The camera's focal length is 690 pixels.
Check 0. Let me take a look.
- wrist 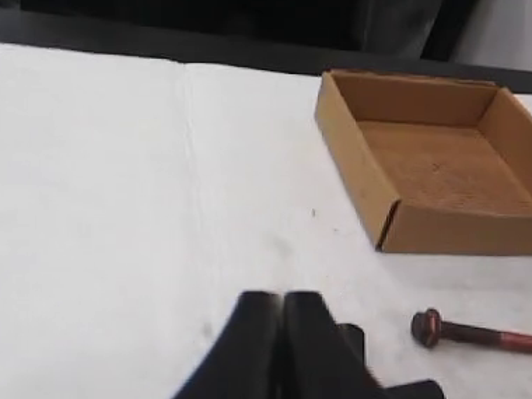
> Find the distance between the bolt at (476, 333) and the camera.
That's 369 mm.
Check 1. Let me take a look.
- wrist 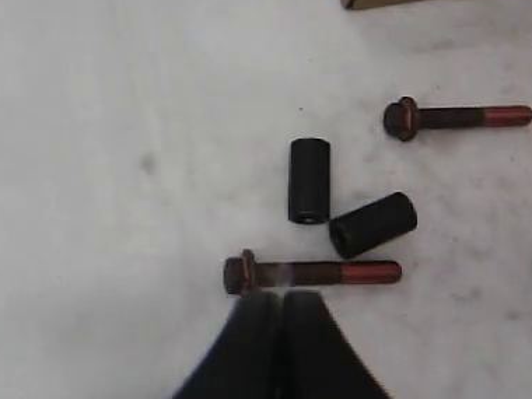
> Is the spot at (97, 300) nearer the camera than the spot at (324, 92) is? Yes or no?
Yes.
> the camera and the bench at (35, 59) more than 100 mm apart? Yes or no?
Yes.
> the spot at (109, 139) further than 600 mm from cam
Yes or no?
No.
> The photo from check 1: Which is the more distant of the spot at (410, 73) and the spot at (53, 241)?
It would be the spot at (410, 73).
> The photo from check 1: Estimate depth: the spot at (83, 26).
Maybe 299 mm.
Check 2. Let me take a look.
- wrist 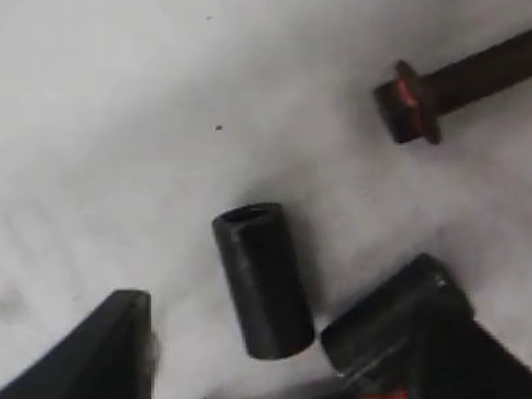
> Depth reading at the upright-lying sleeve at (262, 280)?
I'd say 163 mm.
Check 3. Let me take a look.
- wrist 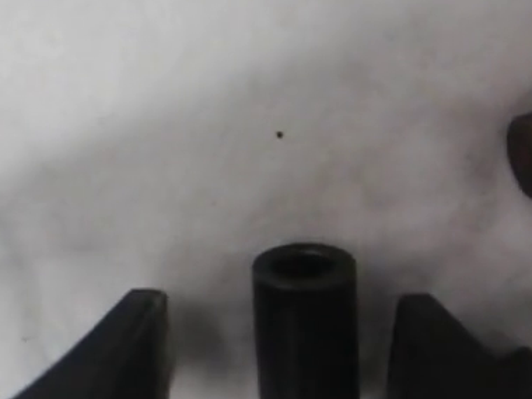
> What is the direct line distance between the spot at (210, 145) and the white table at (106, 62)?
My estimate is 23 mm.
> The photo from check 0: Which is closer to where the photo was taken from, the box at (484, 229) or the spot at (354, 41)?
The box at (484, 229).
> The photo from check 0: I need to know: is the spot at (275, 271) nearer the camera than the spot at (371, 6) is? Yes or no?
Yes.
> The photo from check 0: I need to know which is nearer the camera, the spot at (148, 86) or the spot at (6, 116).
It's the spot at (6, 116).
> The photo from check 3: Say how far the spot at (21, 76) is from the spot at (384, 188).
68 mm or so.
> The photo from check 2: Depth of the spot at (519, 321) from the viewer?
About 176 mm from the camera.
